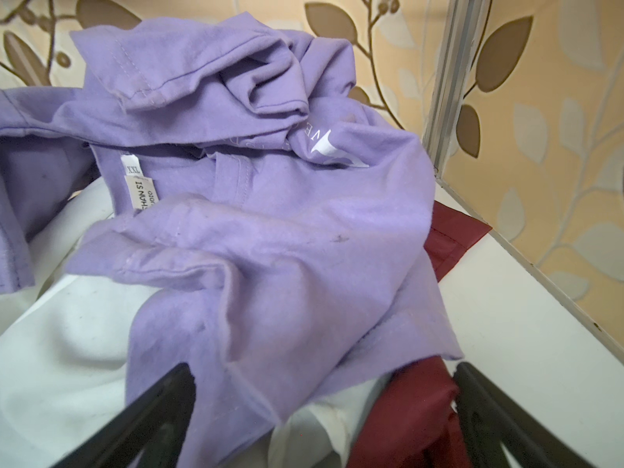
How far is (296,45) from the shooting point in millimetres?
197

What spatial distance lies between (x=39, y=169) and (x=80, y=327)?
108 mm

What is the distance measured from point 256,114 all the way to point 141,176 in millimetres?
89

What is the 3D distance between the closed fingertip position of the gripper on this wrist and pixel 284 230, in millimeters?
59

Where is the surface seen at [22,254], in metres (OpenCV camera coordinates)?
(-0.161, 0.011, 0.155)

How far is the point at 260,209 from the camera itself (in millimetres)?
165

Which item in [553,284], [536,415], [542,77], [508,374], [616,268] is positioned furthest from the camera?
[553,284]

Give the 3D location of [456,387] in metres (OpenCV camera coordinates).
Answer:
(0.049, 0.049, 0.088)

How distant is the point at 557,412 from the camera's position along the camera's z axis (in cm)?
16.9

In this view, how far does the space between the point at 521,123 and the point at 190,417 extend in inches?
16.91

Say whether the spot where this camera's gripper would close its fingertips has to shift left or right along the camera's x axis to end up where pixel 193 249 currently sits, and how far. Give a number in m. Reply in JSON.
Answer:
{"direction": "left", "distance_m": 0.057}

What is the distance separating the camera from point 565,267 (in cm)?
29.1

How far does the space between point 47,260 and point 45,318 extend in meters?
0.060

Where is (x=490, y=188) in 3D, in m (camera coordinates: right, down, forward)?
(0.273, -0.066, 0.389)

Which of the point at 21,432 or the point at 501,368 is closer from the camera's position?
the point at 21,432

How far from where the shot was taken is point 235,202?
177 mm

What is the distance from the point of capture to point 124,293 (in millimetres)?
141

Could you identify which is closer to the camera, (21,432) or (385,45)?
(21,432)

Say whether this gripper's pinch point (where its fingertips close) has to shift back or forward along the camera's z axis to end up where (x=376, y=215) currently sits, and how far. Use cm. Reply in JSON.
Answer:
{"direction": "forward", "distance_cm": 4.4}

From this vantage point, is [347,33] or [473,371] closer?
[473,371]

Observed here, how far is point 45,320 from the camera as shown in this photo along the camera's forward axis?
135 millimetres

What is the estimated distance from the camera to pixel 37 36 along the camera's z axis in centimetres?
34.6

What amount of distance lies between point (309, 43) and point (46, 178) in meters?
0.202

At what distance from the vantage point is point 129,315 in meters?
0.136

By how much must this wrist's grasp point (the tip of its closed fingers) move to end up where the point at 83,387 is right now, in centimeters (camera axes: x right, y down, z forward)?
(-10.3, 1.5, 2.6)

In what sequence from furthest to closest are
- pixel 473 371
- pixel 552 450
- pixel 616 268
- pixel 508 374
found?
pixel 616 268, pixel 508 374, pixel 473 371, pixel 552 450

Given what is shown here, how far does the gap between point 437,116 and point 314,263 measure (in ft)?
1.457
